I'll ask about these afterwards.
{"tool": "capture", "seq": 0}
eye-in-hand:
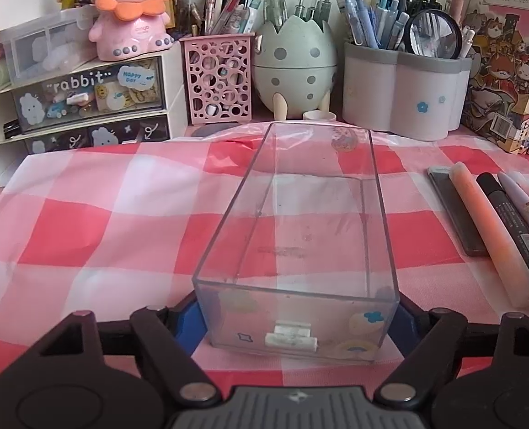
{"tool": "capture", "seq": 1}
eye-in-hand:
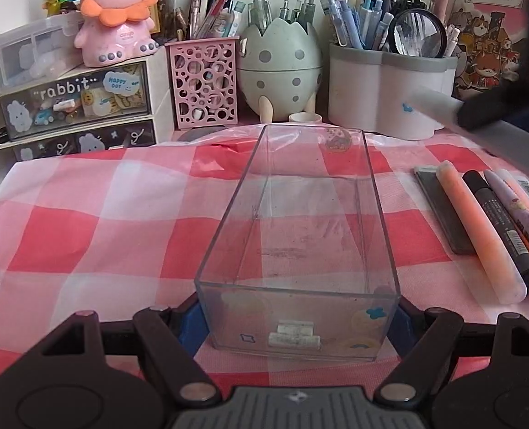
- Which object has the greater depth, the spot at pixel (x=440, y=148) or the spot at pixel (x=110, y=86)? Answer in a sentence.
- That's the spot at pixel (x=440, y=148).
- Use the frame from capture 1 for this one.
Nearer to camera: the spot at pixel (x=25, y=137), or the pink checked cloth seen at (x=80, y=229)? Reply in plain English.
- The pink checked cloth seen at (x=80, y=229), by the look of it.
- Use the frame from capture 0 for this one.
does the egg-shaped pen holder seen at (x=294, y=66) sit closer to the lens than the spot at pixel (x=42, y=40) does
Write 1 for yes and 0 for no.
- 0
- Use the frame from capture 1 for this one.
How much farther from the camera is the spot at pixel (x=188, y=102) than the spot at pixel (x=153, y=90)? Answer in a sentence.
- It's 0.082 meters farther away.
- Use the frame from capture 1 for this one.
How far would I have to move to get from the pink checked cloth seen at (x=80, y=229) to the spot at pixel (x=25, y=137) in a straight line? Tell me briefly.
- Close to 0.129 meters.
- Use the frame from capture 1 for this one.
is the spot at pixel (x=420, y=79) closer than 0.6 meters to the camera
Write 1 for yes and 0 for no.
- 1
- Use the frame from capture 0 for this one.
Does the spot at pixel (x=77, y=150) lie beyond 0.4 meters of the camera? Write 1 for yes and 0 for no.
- 0
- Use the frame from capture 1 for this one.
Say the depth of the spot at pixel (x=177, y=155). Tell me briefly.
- Estimated at 0.259 meters.
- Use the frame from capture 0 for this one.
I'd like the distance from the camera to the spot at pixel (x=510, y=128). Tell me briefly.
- Close to 0.287 meters.
